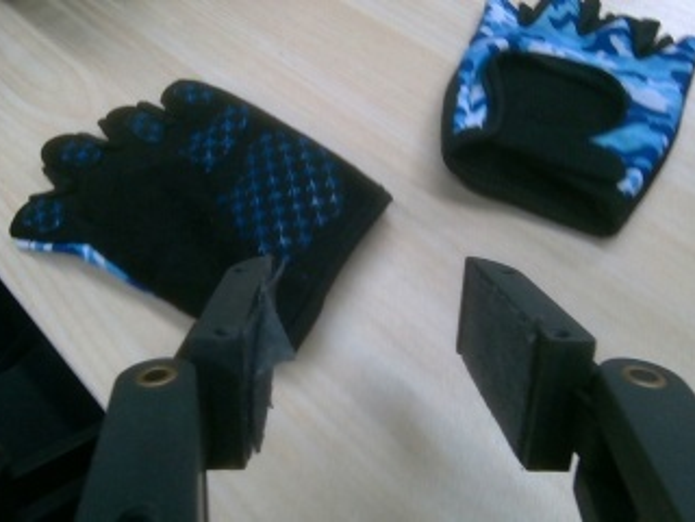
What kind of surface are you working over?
A light wood-grain tabletop
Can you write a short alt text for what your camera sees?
A robot gripper's open jaws above a pale wooden table with two black and blue fingerless gloves on it.
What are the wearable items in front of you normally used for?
They are usually worn to protect the hands and improve grip during activities such as cycling or exercise.
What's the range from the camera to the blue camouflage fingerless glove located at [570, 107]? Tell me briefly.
18.3 cm or so.
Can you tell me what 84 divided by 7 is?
84 divided by 7 is 12.
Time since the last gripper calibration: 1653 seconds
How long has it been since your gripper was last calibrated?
1653 seconds
